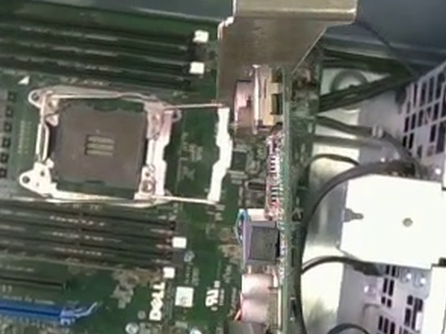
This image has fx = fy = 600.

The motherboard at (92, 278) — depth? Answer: 40.0 centimetres
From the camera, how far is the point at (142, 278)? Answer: 40.1 centimetres
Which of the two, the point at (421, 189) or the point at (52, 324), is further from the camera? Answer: the point at (52, 324)
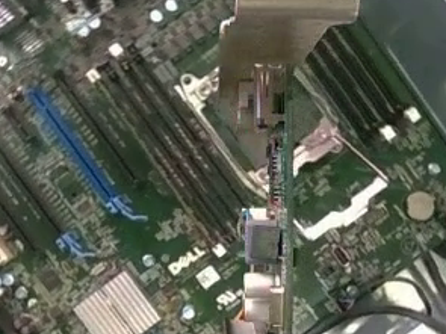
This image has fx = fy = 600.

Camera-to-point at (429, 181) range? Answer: 40.8 centimetres
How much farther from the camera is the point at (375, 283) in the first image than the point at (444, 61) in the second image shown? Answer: 6.9 centimetres
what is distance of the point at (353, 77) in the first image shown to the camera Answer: 43.0 centimetres
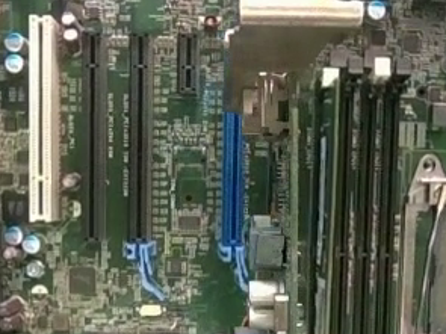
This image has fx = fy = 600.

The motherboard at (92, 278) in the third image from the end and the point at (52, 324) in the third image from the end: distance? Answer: 4.2 centimetres
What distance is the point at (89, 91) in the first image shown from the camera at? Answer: 40.9 centimetres
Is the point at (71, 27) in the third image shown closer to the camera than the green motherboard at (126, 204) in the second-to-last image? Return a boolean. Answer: true
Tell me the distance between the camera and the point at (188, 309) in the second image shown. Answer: 38.9 centimetres
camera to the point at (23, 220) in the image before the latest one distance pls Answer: 40.0 centimetres
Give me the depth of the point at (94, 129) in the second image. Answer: 39.6 centimetres
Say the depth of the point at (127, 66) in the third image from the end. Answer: 41.1 centimetres
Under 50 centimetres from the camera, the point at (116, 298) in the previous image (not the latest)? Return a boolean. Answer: true
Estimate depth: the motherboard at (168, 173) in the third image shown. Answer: 26.6 centimetres
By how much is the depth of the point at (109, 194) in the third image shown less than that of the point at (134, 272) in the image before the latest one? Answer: 13.3 centimetres
